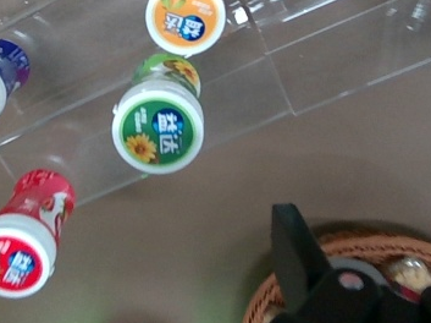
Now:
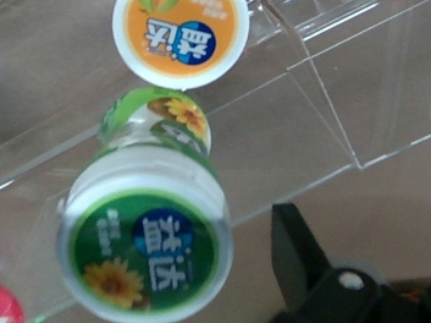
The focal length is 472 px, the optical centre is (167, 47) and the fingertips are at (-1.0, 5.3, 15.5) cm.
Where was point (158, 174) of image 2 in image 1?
[167, 92]
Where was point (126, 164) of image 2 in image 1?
[151, 86]
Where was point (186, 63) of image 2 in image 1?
[187, 39]
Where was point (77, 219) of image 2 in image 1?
[124, 112]
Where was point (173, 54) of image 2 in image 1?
[180, 34]
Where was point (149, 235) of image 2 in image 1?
[161, 122]
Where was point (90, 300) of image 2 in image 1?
[128, 156]
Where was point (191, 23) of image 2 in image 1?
[191, 16]
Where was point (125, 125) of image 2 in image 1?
[150, 71]
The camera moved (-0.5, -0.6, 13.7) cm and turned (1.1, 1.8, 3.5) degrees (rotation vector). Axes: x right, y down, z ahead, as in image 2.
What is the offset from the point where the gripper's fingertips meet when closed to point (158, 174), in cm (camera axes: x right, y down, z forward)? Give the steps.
In image 1: (167, 92)
Lens distortion: small
Without the rotation = (167, 92) rotated by (-1.1, -1.8, -3.5) degrees = (155, 102)
Shift in y = 102 - 174 = -72 px
Pixels from centre = 102 - 47 = 55 px
Depth = (focal length * move down - pixels from centre * move ahead) / shift = (472 * (-0.6) - 55 * 13.7) / (-72) = (-283.2 - 753.5) / (-72) = -1036.7 / (-72) = 14.4 cm
Right of the camera = (x - centre x) * depth / focal length = (158 - 167) * 14.4 / 472 = -0.3 cm
Down from the camera = (y - centre y) * depth / focal length = (174 - 47) * 14.4 / 472 = 3.9 cm
Offset = (right, down, depth) - fingertips = (-0.3, 3.9, 14.4) - (-1.0, 5.3, 15.5) = (0.7, -1.4, -1.1) cm
Between the fingers? maybe
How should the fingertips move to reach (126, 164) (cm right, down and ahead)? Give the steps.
In image 1: (151, 86)
Lens distortion: small
Without the rotation = (151, 86) rotated by (-1.1, -1.8, -3.5) degrees = (139, 97)
Shift in y = 97 - 164 = -67 px
Pixels from centre = 97 - 47 = 50 px
Depth = (focal length * move down - pixels from centre * move ahead) / shift = (472 * (-0.6) - 50 * 13.7) / (-67) = (-283.2 - 685) / (-67) = -968.2 / (-67) = 14.5 cm
Right of the camera = (x - centre x) * depth / focal length = (126 - 167) * 14.5 / 472 = -1.3 cm
Down from the camera = (y - centre y) * depth / focal length = (164 - 47) * 14.5 / 472 = 3.6 cm
Offset = (right, down, depth) - fingertips = (-1.3, 3.6, 14.5) - (-1.0, 5.3, 15.5) = (-0.3, -1.7, -1.0) cm
Between the fingers? no
